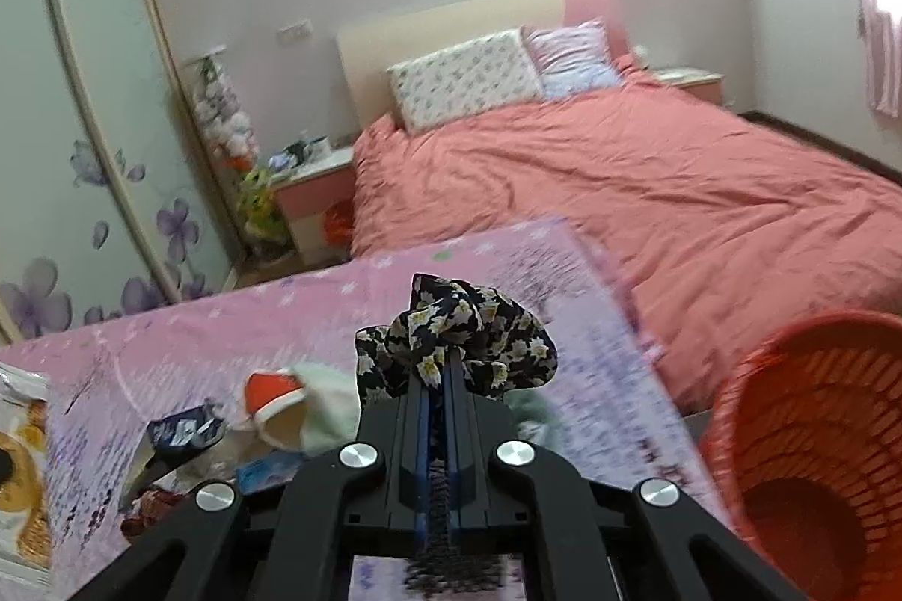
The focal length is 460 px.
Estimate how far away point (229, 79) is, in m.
2.034
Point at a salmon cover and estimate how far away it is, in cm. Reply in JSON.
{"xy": [625, 182], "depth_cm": 112.9}
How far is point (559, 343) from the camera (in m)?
0.343
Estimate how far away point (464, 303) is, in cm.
13.2
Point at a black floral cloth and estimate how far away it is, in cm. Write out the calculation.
Pixel: (461, 340)
Edges: (354, 343), (545, 329)
Size in pixels = √((545 − 354)² + (343 − 329)²) = 192 px
True size ≈ 5.9 cm
Distance from the camera = focal length × true size ÷ size in pixels = 460 × 5.9 ÷ 192 = 14.1 cm
